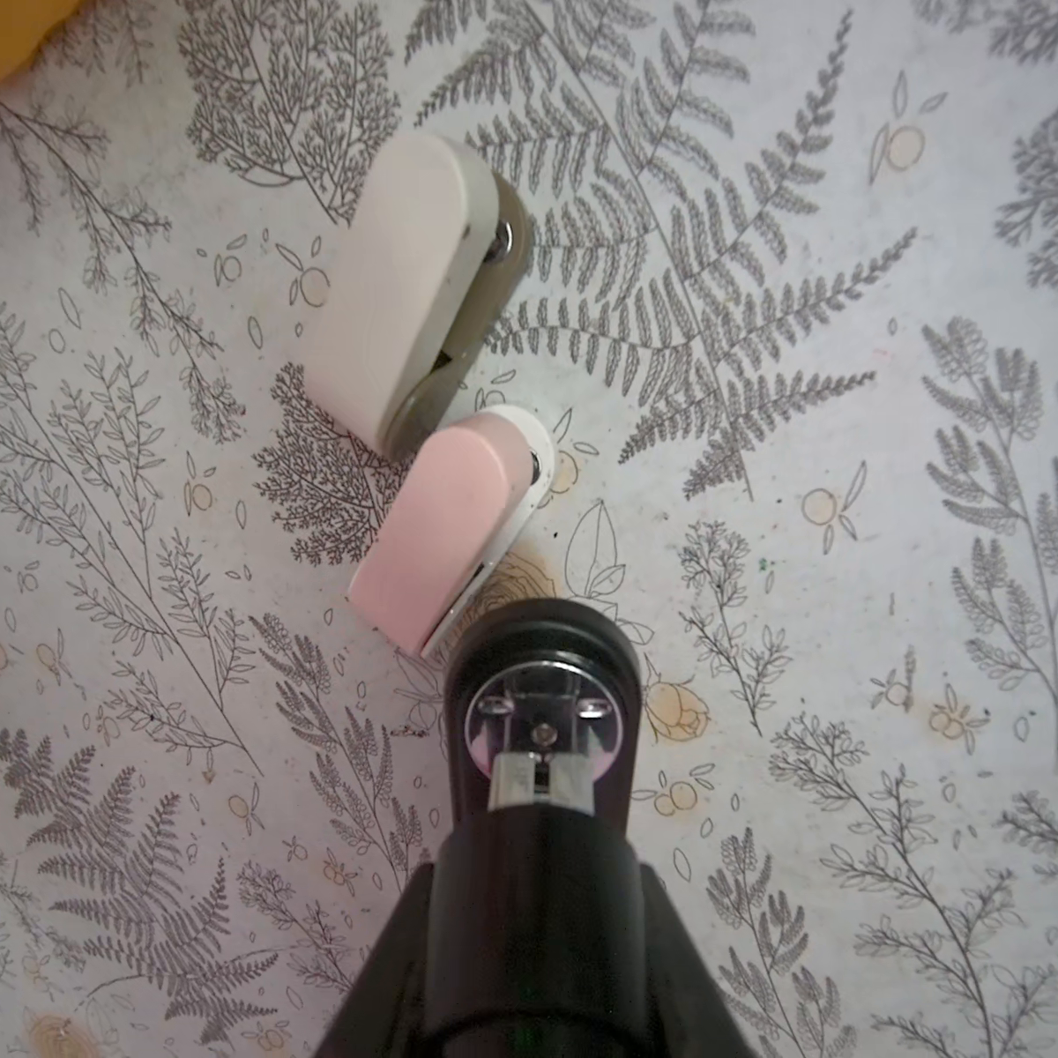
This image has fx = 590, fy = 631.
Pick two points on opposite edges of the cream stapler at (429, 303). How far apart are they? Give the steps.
True size ≈ 3.8 cm
Edges: (339, 254), (484, 333)
Size in the image = √((484 − 339)² + (333 − 254)²) = 165 px
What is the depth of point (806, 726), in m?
0.164
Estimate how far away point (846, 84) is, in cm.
12.6
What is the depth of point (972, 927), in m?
0.168
